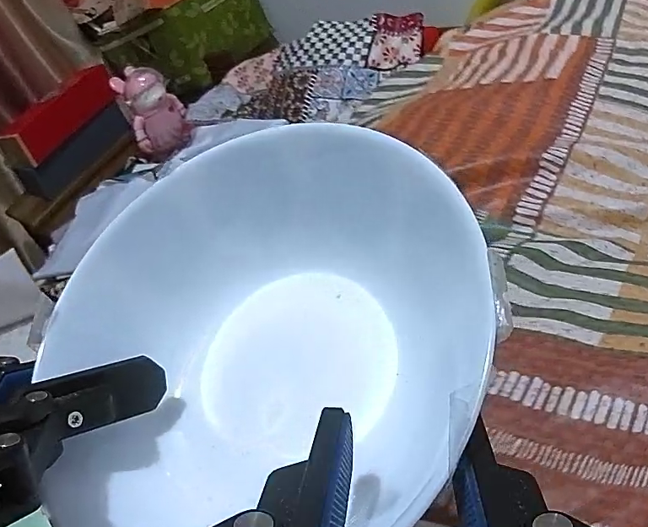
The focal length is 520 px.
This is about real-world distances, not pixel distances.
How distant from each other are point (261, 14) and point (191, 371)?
5.965ft

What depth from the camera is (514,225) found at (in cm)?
36.3

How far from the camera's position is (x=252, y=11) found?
167.7 cm

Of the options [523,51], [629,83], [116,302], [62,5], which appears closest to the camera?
[116,302]

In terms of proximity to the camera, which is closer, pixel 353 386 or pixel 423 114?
pixel 353 386

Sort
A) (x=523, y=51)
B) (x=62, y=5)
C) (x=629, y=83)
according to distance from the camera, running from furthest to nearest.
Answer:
1. (x=62, y=5)
2. (x=523, y=51)
3. (x=629, y=83)

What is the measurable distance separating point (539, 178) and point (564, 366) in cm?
18.1

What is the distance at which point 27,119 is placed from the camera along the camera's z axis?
3.226 ft

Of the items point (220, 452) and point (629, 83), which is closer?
point (220, 452)

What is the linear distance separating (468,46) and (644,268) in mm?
408

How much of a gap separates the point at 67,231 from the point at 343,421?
930mm

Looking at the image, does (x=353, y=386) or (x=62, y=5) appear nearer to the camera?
(x=353, y=386)

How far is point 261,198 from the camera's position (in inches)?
7.11

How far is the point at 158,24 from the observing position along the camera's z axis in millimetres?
1416

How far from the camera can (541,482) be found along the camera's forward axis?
0.668ft

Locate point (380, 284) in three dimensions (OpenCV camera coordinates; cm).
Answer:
(1.8, 0.7, 16.5)

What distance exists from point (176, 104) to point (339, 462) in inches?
44.72

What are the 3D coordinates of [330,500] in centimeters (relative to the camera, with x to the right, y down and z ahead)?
(0.0, 4.1, 8.4)

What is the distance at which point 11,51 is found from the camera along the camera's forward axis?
1416 mm

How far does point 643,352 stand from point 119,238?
254mm

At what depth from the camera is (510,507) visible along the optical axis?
0.078m

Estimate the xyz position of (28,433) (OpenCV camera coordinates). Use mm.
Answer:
(-76, 41, 112)

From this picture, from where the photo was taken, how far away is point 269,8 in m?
1.769
